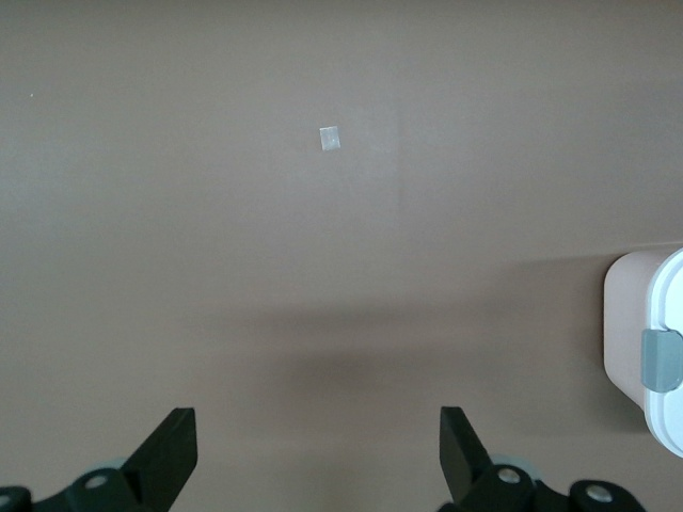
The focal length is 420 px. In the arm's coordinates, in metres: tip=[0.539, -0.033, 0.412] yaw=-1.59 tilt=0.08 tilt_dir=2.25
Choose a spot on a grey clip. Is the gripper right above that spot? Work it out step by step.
Grey clip: at (663, 346)
Going straight down, the gripper lands at: (355, 264)
Offset right in the picture ~ 0.316 m
Offset up in the picture ~ -0.067 m
Picture right, in the arm's axes = (cos(yaw), sin(yaw)) = (cos(-1.59), sin(-1.59)) = (-0.019, -1.000)
Picture up, in the arm's axes = (-sin(yaw), cos(yaw)) = (1.000, -0.019)
Move = offset right * picture right + offset up * picture up = 0.316 * (-0.019, -1.000) + (-0.067) * (1.000, -0.019) = (-0.073, -0.315) m
Goal = tip + move = (0.539, -0.033) + (-0.073, -0.315) = (0.466, -0.348) m
Length of the move = sqrt((-0.073)**2 + (-0.315)**2) = 0.323 m
Lined up (within 0.02 m)? 0.323 >= 0.02, so no
